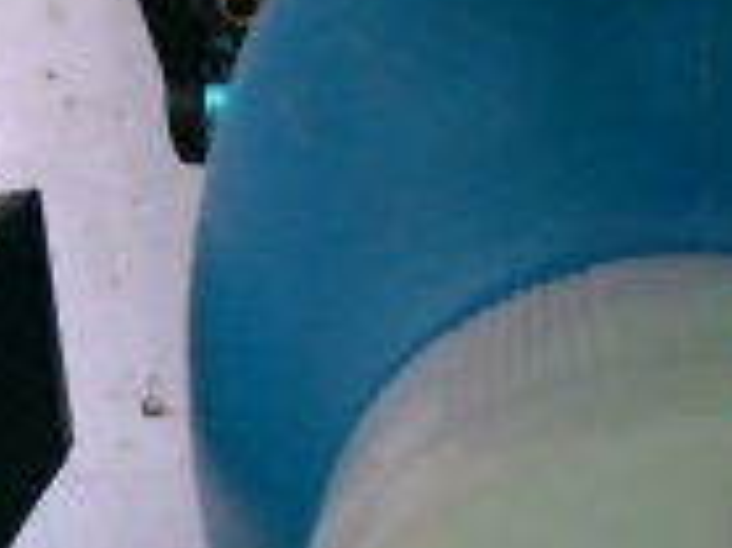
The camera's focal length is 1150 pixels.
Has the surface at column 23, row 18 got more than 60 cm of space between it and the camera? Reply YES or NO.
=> NO
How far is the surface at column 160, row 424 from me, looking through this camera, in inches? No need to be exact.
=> ~13 in
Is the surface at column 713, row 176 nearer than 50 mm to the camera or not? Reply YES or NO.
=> NO
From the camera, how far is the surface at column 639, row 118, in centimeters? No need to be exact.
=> ~8 cm
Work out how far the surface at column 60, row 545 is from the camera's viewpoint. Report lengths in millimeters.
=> ~356 mm
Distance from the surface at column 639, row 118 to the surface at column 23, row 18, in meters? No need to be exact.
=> ~0.25 m
